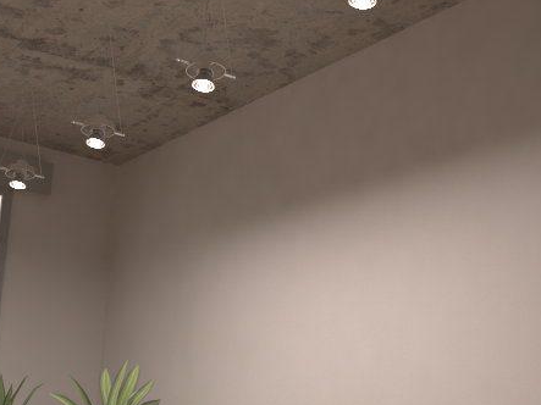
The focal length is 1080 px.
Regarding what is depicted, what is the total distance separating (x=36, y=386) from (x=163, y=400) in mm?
834

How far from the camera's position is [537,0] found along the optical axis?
3.61 metres

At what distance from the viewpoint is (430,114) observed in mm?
3938

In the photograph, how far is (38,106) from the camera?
5259 millimetres

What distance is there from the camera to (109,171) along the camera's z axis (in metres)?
6.08

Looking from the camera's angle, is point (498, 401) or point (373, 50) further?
point (373, 50)

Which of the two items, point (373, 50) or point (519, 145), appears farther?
point (373, 50)

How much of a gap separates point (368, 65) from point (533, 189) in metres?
1.10

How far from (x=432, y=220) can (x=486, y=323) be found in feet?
1.58

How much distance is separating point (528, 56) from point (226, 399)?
201 centimetres

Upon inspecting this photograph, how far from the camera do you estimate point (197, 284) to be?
5.10 m

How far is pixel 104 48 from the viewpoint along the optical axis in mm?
4525

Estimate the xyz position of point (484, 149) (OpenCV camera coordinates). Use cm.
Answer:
(72, -18, 366)

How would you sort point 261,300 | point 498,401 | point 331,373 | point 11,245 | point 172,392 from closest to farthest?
point 498,401 → point 331,373 → point 261,300 → point 172,392 → point 11,245

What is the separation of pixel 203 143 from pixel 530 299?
2365mm

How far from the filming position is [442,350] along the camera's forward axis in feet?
11.9

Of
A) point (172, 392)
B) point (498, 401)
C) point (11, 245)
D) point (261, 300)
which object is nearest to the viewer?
point (498, 401)

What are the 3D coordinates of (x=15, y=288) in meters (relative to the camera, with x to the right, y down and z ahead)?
(-1.34, 0.45, 5.63)

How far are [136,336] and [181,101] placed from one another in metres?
1.27

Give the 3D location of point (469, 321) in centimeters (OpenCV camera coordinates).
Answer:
(65, 39, 354)

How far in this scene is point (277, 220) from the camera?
4.63 m

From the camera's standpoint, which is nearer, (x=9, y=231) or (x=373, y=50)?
(x=373, y=50)

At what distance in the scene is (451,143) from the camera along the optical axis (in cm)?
381
